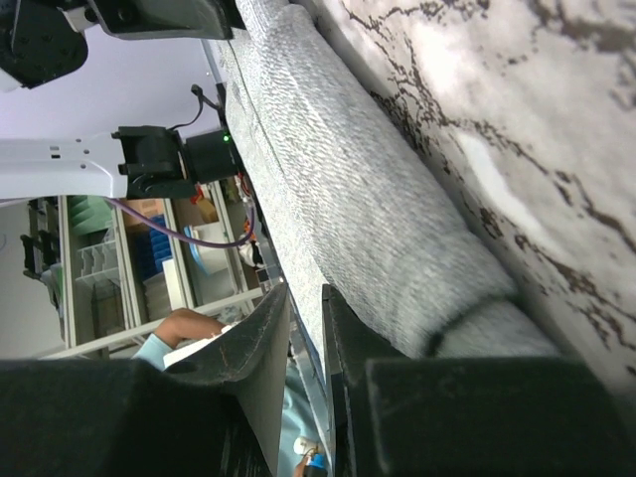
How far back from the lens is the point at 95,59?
0.634 metres
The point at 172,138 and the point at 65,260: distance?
2.336 metres
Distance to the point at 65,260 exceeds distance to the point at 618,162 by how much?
2.335 metres
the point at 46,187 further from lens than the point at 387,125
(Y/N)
Y
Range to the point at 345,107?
0.084 metres
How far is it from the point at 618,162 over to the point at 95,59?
0.776 metres
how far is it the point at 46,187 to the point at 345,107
0.474 metres
